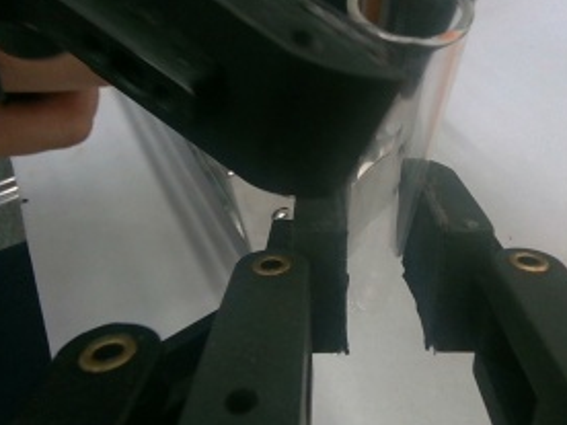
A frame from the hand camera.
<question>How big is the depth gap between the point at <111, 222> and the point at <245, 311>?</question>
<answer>It's 19.2 cm farther away.</answer>
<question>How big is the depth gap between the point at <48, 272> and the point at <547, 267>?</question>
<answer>It's 17.6 cm farther away.</answer>
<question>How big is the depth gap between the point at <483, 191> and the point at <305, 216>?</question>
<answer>It's 15.0 cm farther away.</answer>
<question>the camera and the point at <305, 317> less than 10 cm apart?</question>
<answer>yes</answer>
